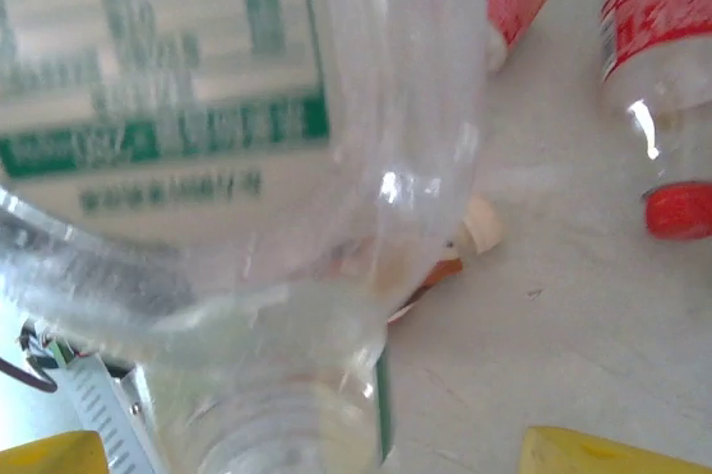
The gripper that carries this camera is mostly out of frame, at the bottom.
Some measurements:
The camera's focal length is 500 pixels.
finger alignment to the bottle at (659, 13): Right by 0.163m and up by 0.076m.
depth reading for the bottle at (659, 13): 0.231m.
